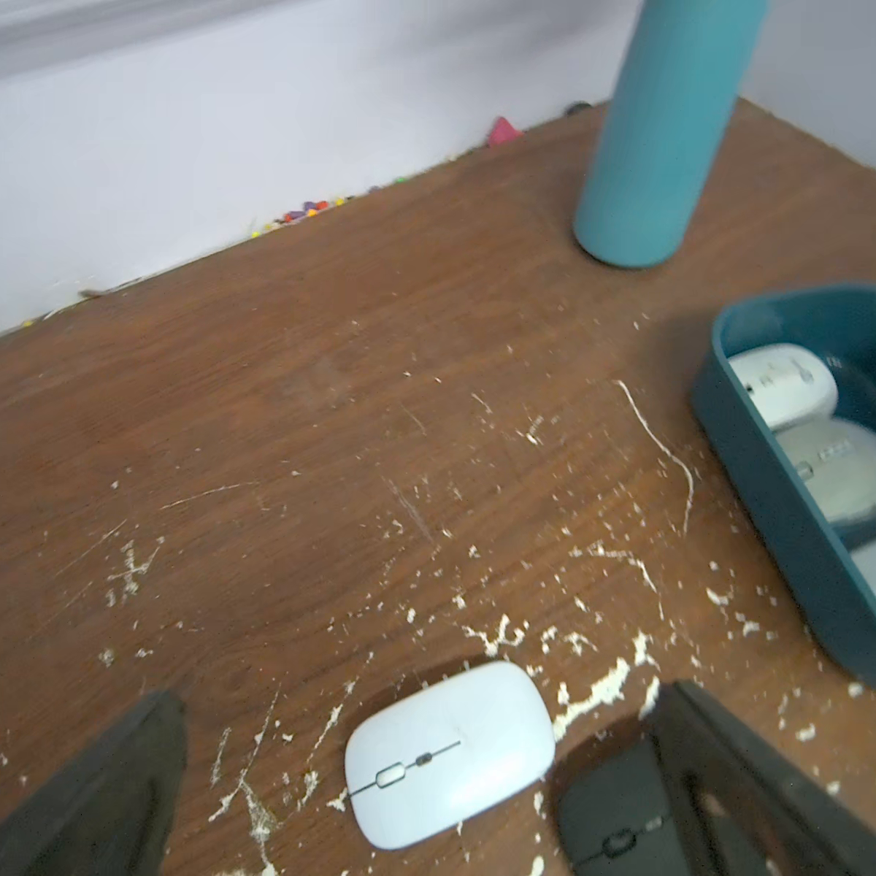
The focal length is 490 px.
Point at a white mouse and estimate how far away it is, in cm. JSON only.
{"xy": [439, 755], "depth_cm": 24.8}
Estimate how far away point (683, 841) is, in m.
0.082
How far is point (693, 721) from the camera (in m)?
0.078
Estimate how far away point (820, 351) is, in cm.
38.3
